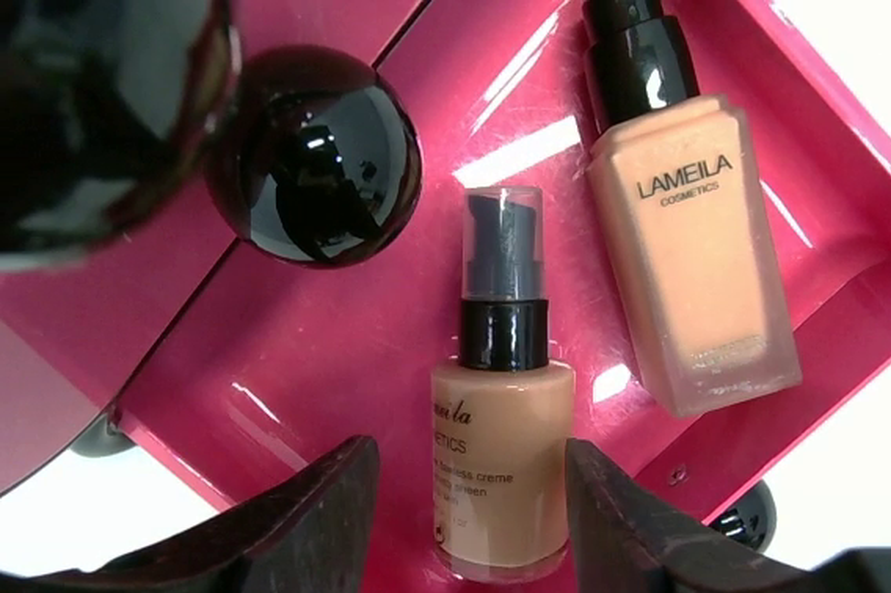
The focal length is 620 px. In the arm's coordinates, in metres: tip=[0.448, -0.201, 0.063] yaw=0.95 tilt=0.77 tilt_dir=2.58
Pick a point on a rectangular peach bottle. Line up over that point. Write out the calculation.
Rectangular peach bottle: pixel (694, 251)
Where the gripper would land: (468, 451)
Error right in the image ≈ 0.051 m
Error up in the image ≈ 0.047 m
Image right, in the arm's axes = (cos(yaw), sin(yaw)) = (cos(0.95), sin(0.95)) = (0.582, 0.813)
Image up, in the arm's axes = (-sin(yaw), cos(yaw)) = (-0.813, 0.582)
Move = error right * image right + error up * image up = 0.051 * (0.582, 0.813) + 0.047 * (-0.813, 0.582) = (-0.009, 0.069) m
Goal = tip + move = (0.448, -0.201) + (-0.009, 0.069) = (0.439, -0.132) m
Distance to move = sqrt((-0.009)^2 + 0.069^2) = 0.070 m
Already lined up (within 0.02 m)? 0.070 >= 0.02, so no
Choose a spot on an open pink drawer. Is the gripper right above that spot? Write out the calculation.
Open pink drawer: pixel (298, 392)
Where the gripper would land: (468, 451)
Error right in the image ≈ -0.052 m
Error up in the image ≈ 0.009 m
Image right, in the arm's axes = (cos(yaw), sin(yaw)) = (cos(0.95), sin(0.95)) = (0.582, 0.813)
Image up, in the arm's axes = (-sin(yaw), cos(yaw)) = (-0.813, 0.582)
Move = error right * image right + error up * image up = -0.052 * (0.582, 0.813) + 0.009 * (-0.813, 0.582) = (-0.038, -0.037) m
Goal = tip + move = (0.448, -0.201) + (-0.038, -0.037) = (0.410, -0.238) m
Distance to move = sqrt((-0.038)^2 + (-0.037)^2) = 0.053 m
Lined up (within 0.02 m)? 0.053 >= 0.02, so no
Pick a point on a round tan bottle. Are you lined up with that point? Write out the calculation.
Round tan bottle: pixel (499, 455)
Where the gripper would land: (468, 451)
Error right in the image ≈ 0.008 m
Error up in the image ≈ -0.001 m
Image right, in the arm's axes = (cos(yaw), sin(yaw)) = (cos(0.95), sin(0.95)) = (0.582, 0.813)
Image up, in the arm's axes = (-sin(yaw), cos(yaw)) = (-0.813, 0.582)
Move = error right * image right + error up * image up = 0.008 * (0.582, 0.813) + (-0.001) * (-0.813, 0.582) = (0.005, 0.006) m
Goal = tip + move = (0.448, -0.201) + (0.005, 0.006) = (0.453, -0.195) m
Distance to move = sqrt(0.005^2 + 0.006^2) = 0.008 m
Lined up (within 0.02 m)? 0.008 < 0.02, so yes
